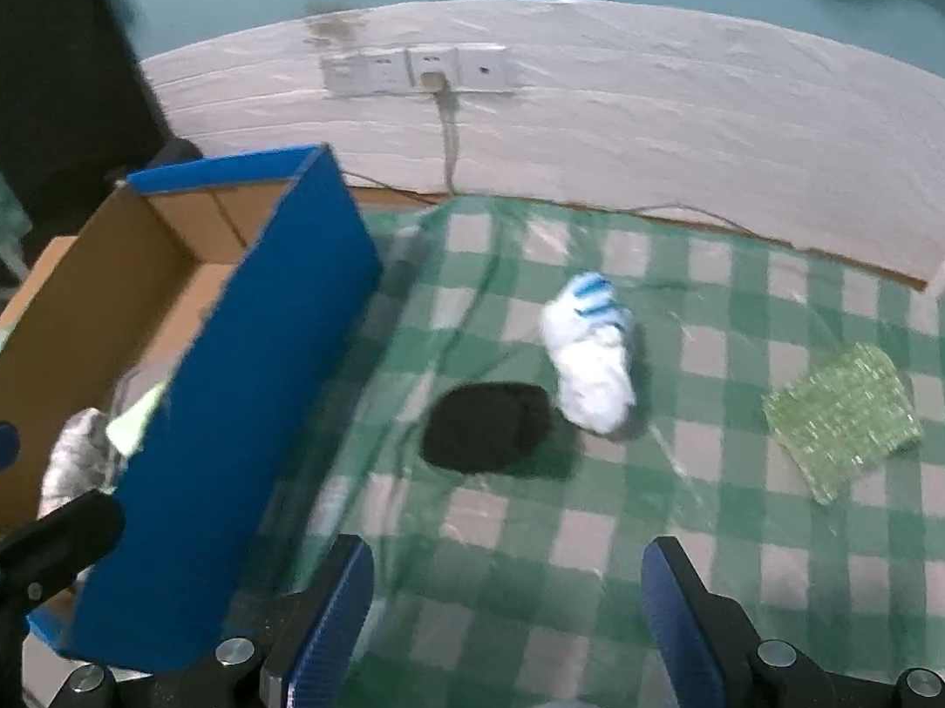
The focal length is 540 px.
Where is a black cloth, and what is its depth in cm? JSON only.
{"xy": [485, 428], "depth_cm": 25.5}
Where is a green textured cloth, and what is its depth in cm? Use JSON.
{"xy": [847, 416], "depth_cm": 28.7}
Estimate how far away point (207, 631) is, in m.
0.245
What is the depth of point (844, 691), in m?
0.066
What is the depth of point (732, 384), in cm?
31.9
